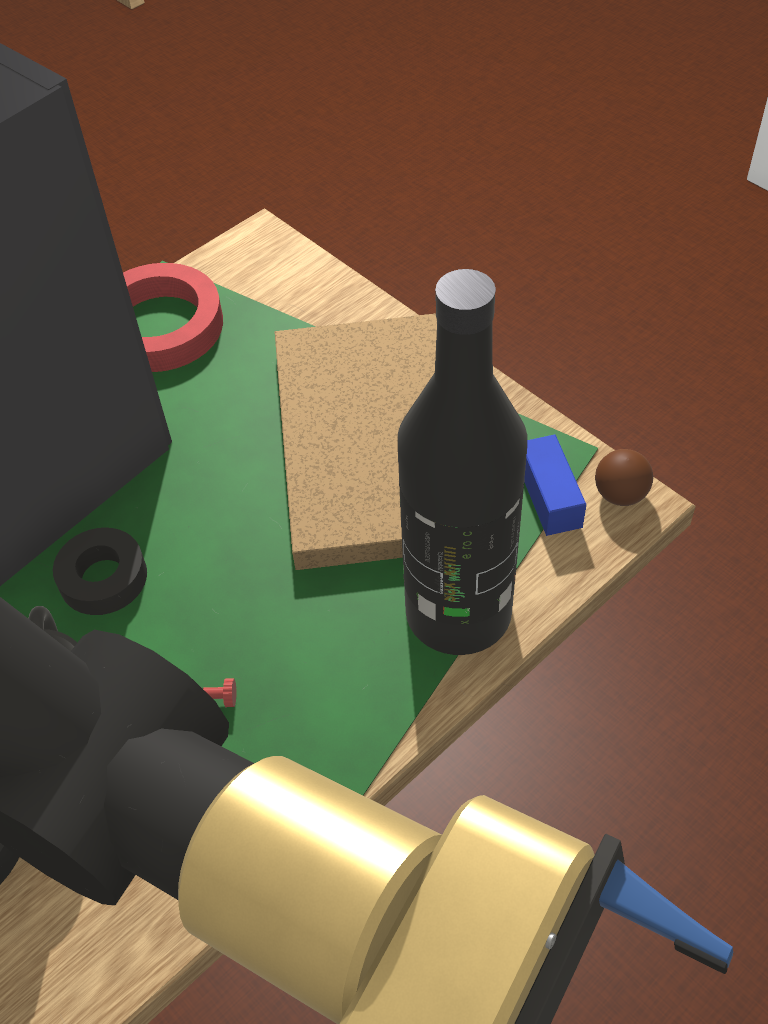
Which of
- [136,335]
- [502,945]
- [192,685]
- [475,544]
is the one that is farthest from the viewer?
[136,335]

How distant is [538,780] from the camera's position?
1657 millimetres

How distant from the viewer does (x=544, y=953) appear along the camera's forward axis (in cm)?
35.3

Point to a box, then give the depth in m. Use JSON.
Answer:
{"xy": [349, 433], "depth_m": 0.885}

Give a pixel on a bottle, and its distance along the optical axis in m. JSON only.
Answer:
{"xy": [461, 481], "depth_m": 0.639}

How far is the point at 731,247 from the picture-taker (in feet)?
7.662

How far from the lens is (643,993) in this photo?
1475 mm

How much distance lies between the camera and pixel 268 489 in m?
0.885

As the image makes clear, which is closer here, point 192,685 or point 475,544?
point 192,685

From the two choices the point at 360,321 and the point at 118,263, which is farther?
the point at 360,321

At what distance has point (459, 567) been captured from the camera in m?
0.704

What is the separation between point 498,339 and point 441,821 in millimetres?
977

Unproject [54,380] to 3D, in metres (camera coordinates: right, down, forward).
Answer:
(-0.224, -0.089, 0.774)

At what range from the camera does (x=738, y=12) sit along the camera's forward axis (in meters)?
2.865

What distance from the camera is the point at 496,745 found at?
169.3 centimetres

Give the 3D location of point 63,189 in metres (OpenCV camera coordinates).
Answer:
(-0.196, -0.197, 0.696)

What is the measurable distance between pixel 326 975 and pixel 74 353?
1.728 feet

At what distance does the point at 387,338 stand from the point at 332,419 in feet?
0.323

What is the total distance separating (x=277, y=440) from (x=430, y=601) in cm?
23.6
